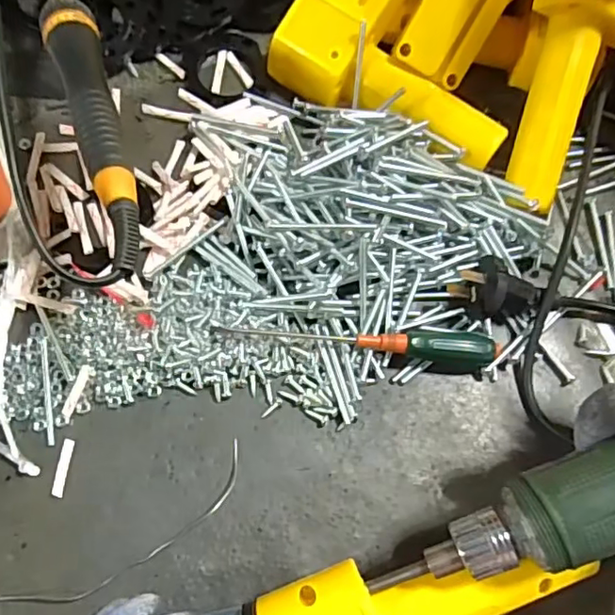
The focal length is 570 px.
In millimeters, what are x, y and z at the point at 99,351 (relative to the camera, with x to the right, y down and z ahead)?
(-111, 26, 298)

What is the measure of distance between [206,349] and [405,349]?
10.4cm

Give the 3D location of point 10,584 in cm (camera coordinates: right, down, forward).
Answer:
(-14.5, 13.6, 25.4)

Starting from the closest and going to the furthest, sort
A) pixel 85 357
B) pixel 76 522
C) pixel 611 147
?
pixel 76 522
pixel 85 357
pixel 611 147

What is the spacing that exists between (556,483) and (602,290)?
17.4cm

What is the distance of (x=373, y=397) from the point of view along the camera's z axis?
30.9cm

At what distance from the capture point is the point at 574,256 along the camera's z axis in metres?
0.350

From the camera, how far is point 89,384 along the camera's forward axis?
11.46 inches

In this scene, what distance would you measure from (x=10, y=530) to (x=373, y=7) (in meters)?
0.347

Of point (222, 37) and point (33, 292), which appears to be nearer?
point (33, 292)

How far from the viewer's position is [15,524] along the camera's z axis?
26.5 centimetres

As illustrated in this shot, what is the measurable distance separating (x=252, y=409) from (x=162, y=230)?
115mm

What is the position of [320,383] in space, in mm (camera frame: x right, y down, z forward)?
(6, 43, 304)

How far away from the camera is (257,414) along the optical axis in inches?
11.66

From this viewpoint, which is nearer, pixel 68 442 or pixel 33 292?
pixel 68 442

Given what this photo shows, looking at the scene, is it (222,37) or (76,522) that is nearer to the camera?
(76,522)

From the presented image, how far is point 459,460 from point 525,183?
15.9cm

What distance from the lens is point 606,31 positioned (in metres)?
0.344

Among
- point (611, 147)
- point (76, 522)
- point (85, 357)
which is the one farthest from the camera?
point (611, 147)

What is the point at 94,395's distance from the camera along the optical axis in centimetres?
29.1

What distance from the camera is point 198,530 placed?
272mm

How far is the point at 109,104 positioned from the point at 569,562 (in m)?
0.259

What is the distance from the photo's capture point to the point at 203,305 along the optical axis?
310 millimetres
